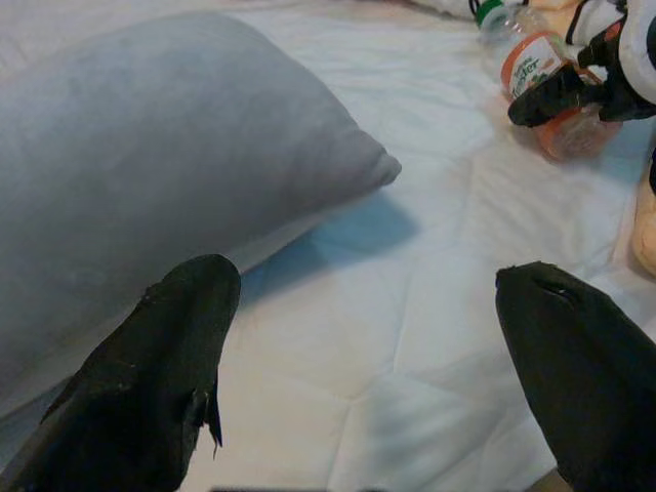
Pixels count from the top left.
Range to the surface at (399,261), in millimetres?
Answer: 330 millimetres.
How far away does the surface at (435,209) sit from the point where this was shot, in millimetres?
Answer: 348 millimetres.
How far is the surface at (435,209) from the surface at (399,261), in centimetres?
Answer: 5.7 centimetres.
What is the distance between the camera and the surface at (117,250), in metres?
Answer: 0.235 metres.
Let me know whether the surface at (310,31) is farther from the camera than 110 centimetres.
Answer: No.
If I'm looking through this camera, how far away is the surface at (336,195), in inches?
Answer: 10.0 inches.
